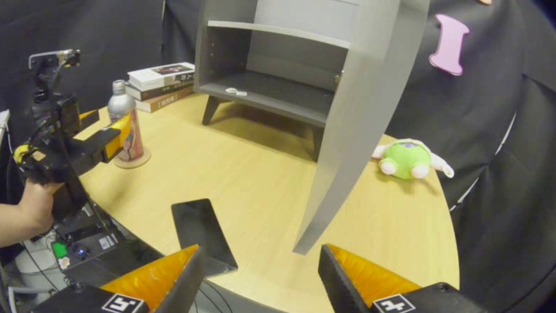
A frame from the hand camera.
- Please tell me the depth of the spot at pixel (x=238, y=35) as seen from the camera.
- 60.1 centimeters
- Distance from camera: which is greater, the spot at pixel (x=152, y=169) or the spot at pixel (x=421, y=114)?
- The spot at pixel (x=421, y=114)
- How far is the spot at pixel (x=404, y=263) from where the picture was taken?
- 32.9 centimeters
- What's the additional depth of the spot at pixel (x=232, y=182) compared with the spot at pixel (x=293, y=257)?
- 11.8 centimeters
